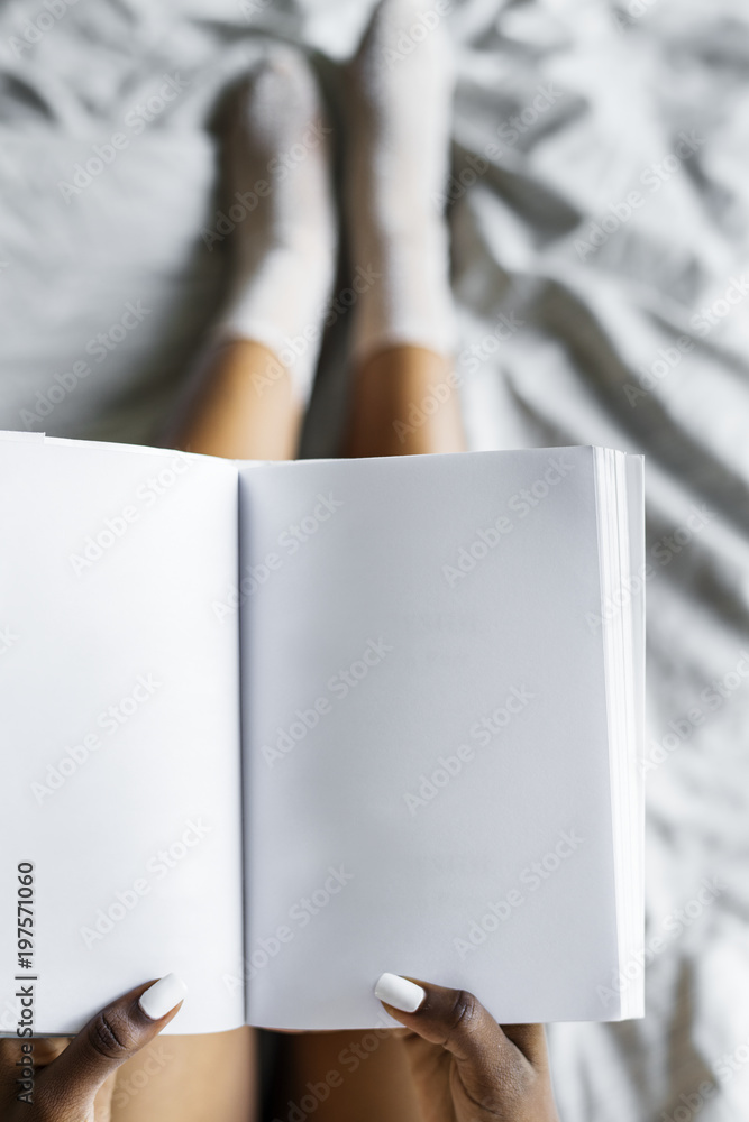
Input: Camera-to-blank white page at (423, 735) range? Round it.
Output: 50 cm
Input: Camera-to-point (403, 497) range? Round it.
Output: 50 cm
Input: Camera-to-point (477, 213) range? Round it.
Output: 68 cm
Input: Camera-to-point (87, 536) range? Round it.
Output: 48 cm
Input: Camera-to-point (382, 402) range? Round it.
Output: 62 cm
Input: How far are the blank white page at (423, 735) and point (87, 536) from each other? Round it.
Output: 14 cm
Input: Next, the distance between point (477, 213) and point (382, 402). Round it.
Output: 13 cm
